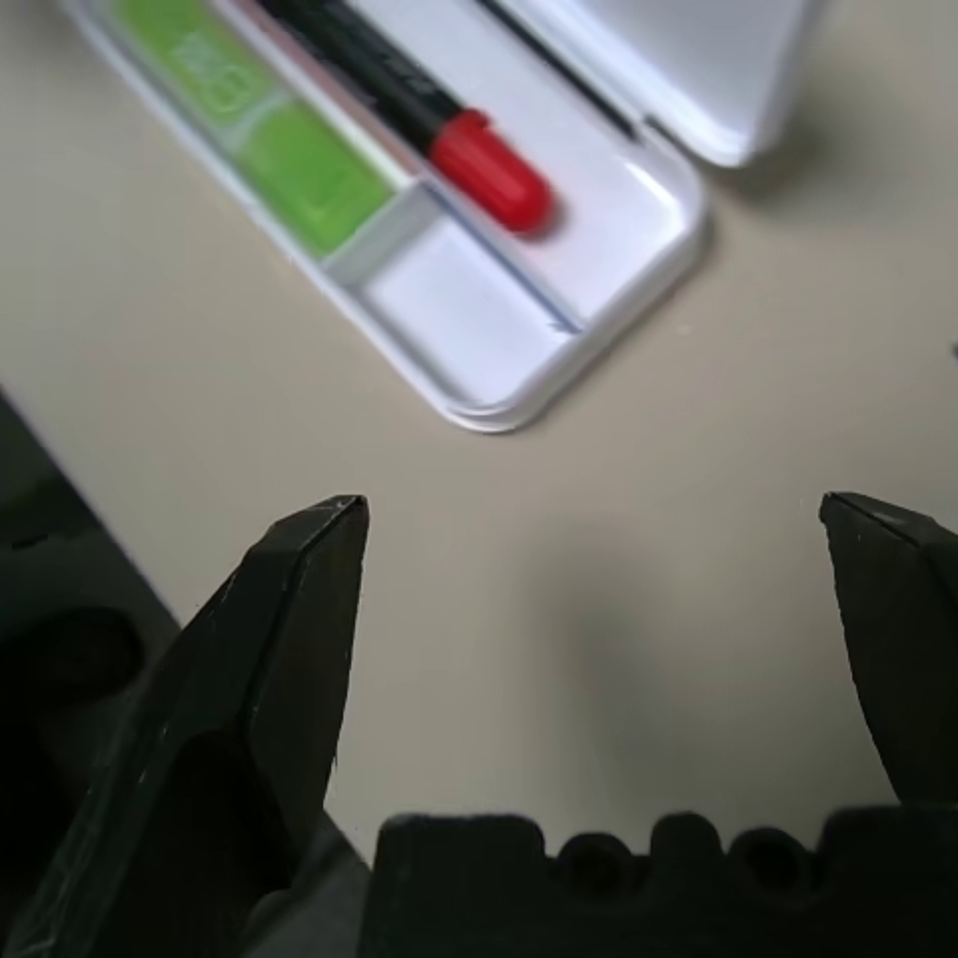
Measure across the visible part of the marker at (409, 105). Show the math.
Actual size ≈ 1.6 cm
Edge pixels: (391, 126), (432, 80)
Apparent size = √((432 - 391)² + (126 - 80)²) = 62 px
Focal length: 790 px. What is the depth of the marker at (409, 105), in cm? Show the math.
Depth = focal length · actual size / apparent size = 790 · 1.6 / 62 = 20.4 cm
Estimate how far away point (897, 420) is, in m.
0.187
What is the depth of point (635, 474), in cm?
19.5
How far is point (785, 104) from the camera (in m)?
0.162
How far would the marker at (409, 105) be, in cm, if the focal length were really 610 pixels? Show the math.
Depth = focal length · actual size / apparent size = 610 · 1.6 / 62 = 15.7 cm
